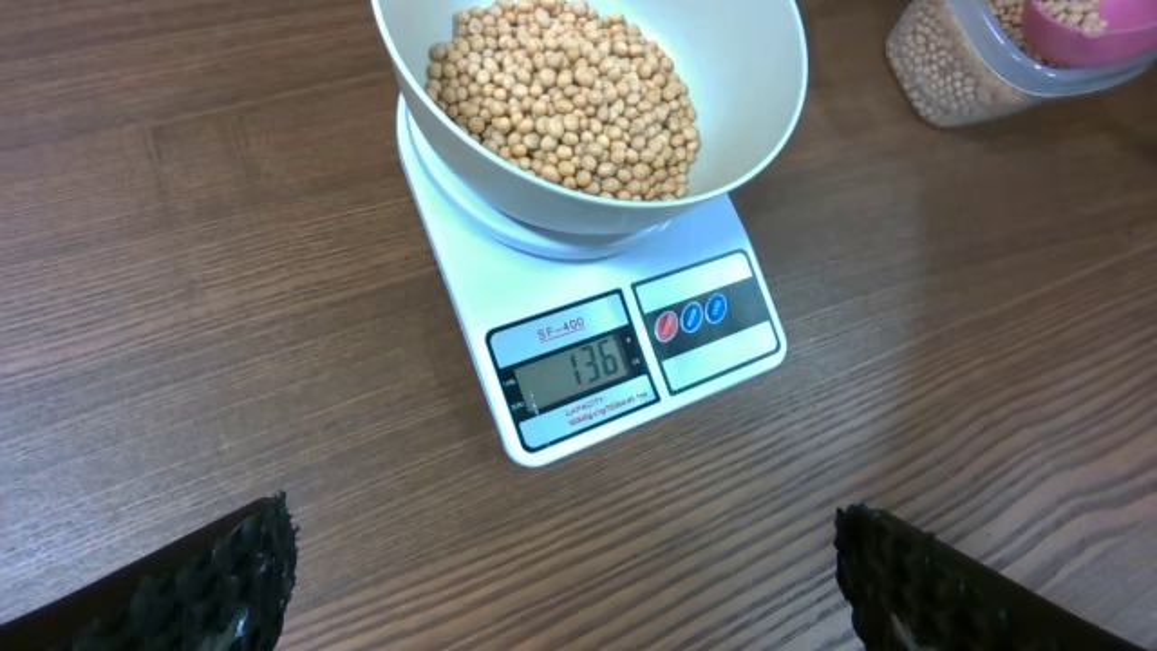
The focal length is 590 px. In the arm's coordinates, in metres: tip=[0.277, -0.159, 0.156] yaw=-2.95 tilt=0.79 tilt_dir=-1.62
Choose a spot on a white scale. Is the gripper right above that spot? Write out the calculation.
White scale: pixel (620, 324)
Spot straight below the gripper: (484, 521)
Error right in the image ≈ 0.055 m
Error up in the image ≈ 0.086 m
Image right, in the arm's axes = (cos(yaw), sin(yaw)) = (cos(-2.95), sin(-2.95)) = (-0.982, -0.190)
Image up, in the arm's axes = (-sin(yaw), cos(yaw)) = (0.190, -0.982)
Move = error right · image right + error up · image up = 0.055 · (-0.982, -0.190) + 0.086 · (0.190, -0.982) = (-0.038, -0.095) m
Goal = tip + move = (0.277, -0.159) + (-0.038, -0.095) = (0.239, -0.254) m
Distance to move = √((-0.038)² + (-0.095)²) = 0.102 m
Lined up (within 0.02 m)? 0.102 ≥ 0.02, so no
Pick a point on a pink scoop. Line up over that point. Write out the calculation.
Pink scoop: pixel (1067, 46)
Spot straight below the gripper: (484, 521)
Error right in the image ≈ 0.295 m
Error up in the image ≈ 0.247 m
Image right, in the arm's axes = (cos(yaw), sin(yaw)) = (cos(-2.95), sin(-2.95)) = (-0.982, -0.190)
Image up, in the arm's axes = (-sin(yaw), cos(yaw)) = (0.190, -0.982)
Move = error right · image right + error up · image up = 0.295 · (-0.982, -0.190) + 0.247 · (0.190, -0.982) = (-0.243, -0.299) m
Goal = tip + move = (0.277, -0.159) + (-0.243, -0.299) = (0.034, -0.458) m
Distance to move = √((-0.243)² + (-0.299)²) = 0.385 m
Lined up before moving (within 0.02 m)? 0.385 ≥ 0.02, so no
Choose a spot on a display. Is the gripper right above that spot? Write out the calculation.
Display: pixel (588, 364)
Spot straight below the gripper: (484, 521)
Error right in the image ≈ 0.041 m
Error up in the image ≈ 0.068 m
Image right, in the arm's axes = (cos(yaw), sin(yaw)) = (cos(-2.95), sin(-2.95)) = (-0.982, -0.190)
Image up, in the arm's axes = (-sin(yaw), cos(yaw)) = (0.190, -0.982)
Move = error right · image right + error up · image up = 0.041 · (-0.982, -0.190) + 0.068 · (0.190, -0.982) = (-0.027, -0.075) m
Goal = tip + move = (0.277, -0.159) + (-0.027, -0.075) = (0.250, -0.234) m
Distance to move = √((-0.027)² + (-0.075)²) = 0.080 m
Lined up (within 0.02 m)? 0.080 ≥ 0.02, so no
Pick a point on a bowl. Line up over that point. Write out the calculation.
Bowl: pixel (733, 42)
Spot straight below the gripper: (484, 521)
Error right in the image ≈ 0.093 m
Error up in the image ≈ 0.206 m
Image right, in the arm's axes = (cos(yaw), sin(yaw)) = (cos(-2.95), sin(-2.95)) = (-0.982, -0.190)
Image up, in the arm's axes = (-sin(yaw), cos(yaw)) = (0.190, -0.982)
Move = error right · image right + error up · image up = 0.093 · (-0.982, -0.190) + 0.206 · (0.190, -0.982) = (-0.052, -0.220) m
Goal = tip + move = (0.277, -0.159) + (-0.052, -0.220) = (0.225, -0.379) m
Distance to move = √((-0.052)² + (-0.220)²) = 0.226 m
Lined up before moving (within 0.02 m)? 0.226 ≥ 0.02, so no
